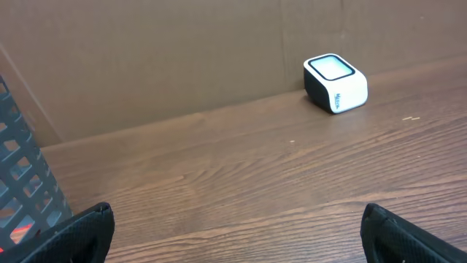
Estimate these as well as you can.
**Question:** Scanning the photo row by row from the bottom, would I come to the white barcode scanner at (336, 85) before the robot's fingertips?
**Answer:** no

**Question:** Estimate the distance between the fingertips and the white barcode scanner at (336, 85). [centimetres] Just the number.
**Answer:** 43.0

